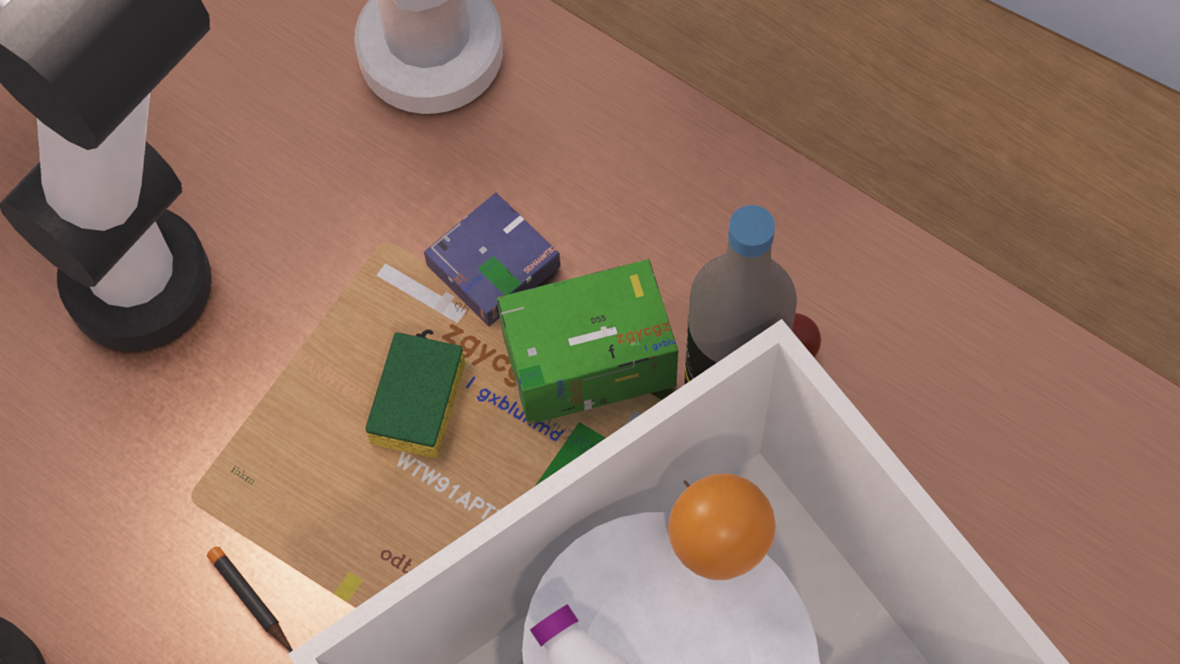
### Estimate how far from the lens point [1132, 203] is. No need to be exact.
It's 2.5 m away.

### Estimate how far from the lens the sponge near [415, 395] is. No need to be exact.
It's 1.5 m away.

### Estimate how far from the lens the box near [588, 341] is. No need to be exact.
It's 1.5 m away.

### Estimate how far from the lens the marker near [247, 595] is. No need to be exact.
It's 1.5 m away.

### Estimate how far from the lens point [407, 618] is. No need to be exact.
It's 1.3 m away.

